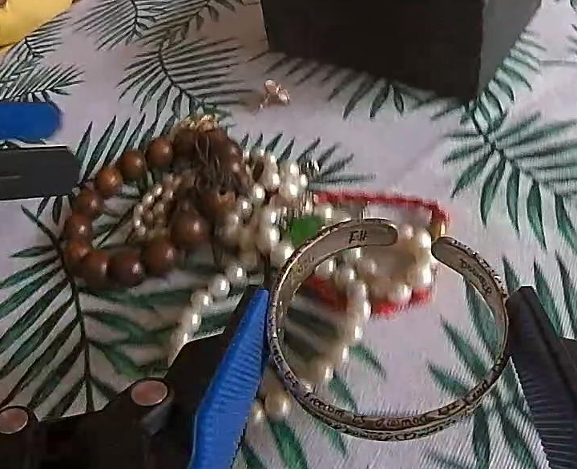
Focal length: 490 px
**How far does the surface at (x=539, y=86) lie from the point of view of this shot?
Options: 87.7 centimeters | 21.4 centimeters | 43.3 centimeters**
21.4 centimeters

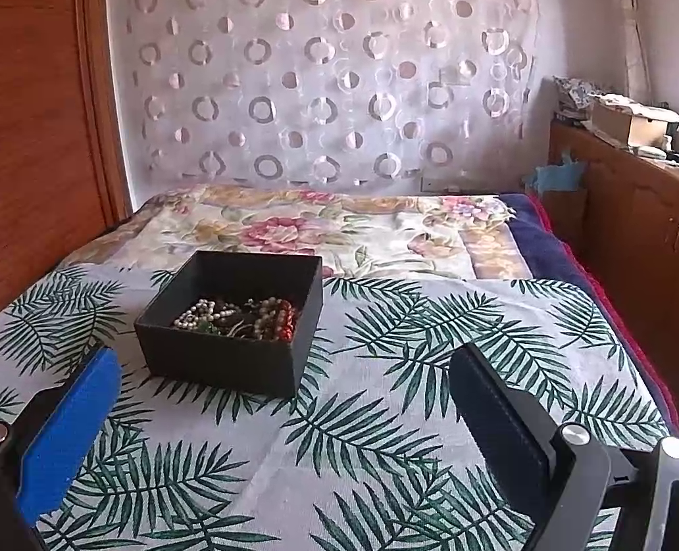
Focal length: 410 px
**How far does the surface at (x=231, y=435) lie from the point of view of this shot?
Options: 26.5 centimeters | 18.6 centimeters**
26.5 centimeters

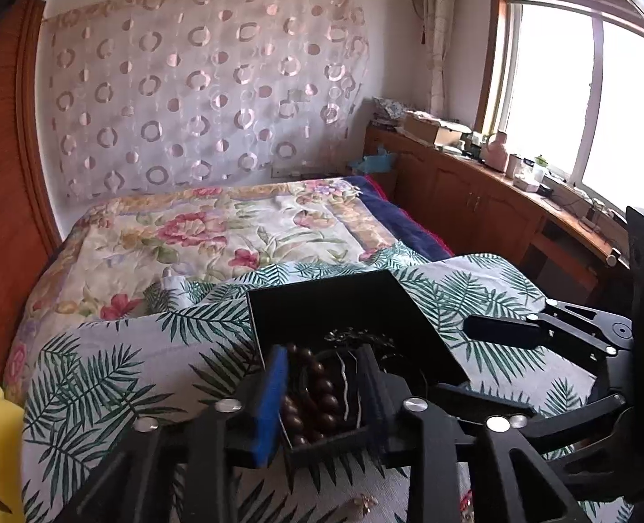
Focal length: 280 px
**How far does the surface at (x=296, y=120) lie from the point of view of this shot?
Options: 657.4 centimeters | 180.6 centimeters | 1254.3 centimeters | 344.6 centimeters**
180.6 centimeters

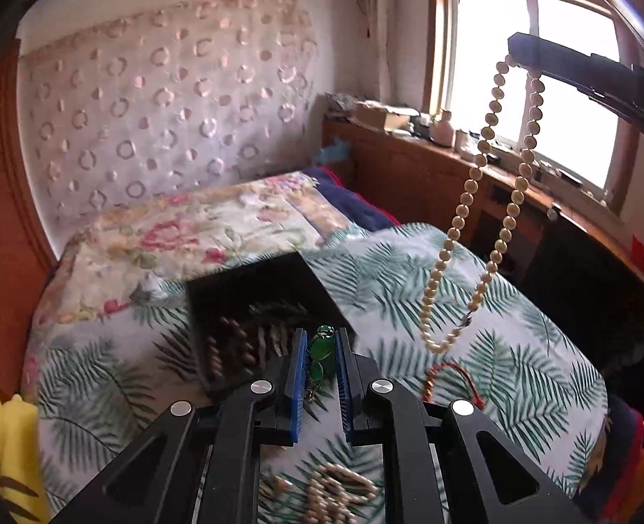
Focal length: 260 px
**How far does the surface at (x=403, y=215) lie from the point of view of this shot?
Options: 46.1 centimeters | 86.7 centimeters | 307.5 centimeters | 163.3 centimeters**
163.3 centimeters

